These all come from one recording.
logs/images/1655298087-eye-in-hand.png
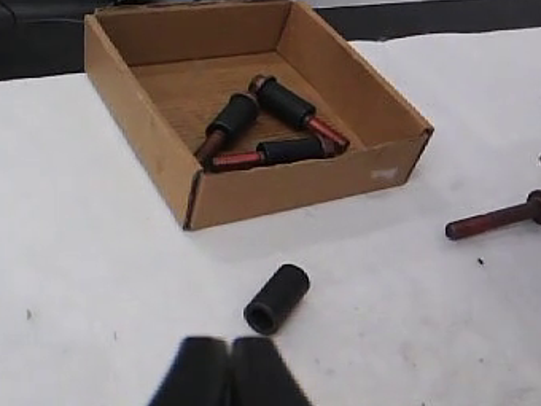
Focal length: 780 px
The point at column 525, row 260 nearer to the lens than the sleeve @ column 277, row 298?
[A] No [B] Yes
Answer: [A]
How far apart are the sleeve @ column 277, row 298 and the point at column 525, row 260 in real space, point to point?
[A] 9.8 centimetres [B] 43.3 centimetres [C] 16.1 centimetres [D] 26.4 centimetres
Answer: [C]
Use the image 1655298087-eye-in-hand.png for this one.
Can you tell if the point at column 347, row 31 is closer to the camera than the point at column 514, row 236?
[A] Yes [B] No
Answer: [B]
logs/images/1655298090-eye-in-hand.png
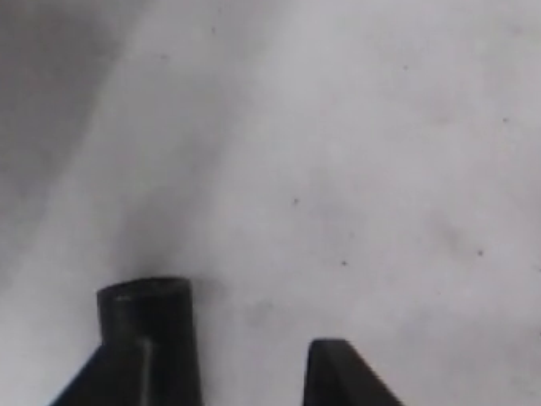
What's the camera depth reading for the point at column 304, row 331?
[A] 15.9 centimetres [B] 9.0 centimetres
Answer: [A]
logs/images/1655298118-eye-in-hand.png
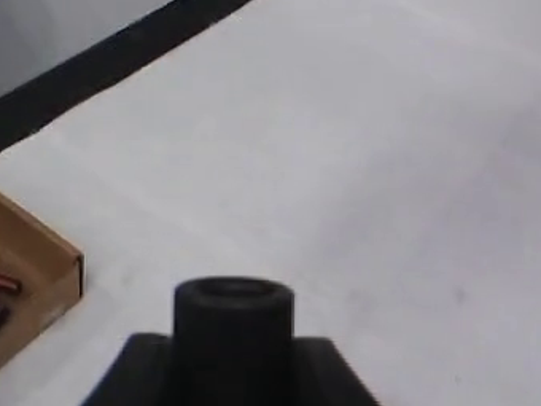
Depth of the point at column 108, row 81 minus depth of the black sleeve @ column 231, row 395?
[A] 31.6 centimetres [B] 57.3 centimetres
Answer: [B]
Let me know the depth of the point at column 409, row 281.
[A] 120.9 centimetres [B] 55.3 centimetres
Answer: [B]
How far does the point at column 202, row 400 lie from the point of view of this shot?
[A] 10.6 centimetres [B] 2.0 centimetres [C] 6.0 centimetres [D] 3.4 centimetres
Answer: [A]
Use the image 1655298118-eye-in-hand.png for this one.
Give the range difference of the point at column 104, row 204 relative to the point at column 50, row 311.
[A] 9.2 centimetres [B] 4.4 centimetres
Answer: [A]
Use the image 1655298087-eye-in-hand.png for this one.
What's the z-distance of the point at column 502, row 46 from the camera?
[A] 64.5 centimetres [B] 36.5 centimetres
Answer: [A]
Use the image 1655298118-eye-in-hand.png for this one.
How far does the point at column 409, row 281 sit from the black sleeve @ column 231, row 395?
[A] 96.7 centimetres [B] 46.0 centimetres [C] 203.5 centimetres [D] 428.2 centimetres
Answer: [B]
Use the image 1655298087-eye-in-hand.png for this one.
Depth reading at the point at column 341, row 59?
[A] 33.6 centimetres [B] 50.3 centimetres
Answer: [B]
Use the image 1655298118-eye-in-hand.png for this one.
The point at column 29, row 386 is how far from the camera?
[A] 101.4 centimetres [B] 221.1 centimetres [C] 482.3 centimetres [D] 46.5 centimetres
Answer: [D]
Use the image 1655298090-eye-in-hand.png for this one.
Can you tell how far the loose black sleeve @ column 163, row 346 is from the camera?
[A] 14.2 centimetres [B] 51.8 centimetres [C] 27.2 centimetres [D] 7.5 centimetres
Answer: [A]
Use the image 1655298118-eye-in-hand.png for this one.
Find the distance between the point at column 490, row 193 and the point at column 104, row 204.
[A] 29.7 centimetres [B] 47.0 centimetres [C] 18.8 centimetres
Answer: [A]
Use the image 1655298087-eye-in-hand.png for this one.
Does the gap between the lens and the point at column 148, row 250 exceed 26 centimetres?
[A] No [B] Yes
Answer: [B]
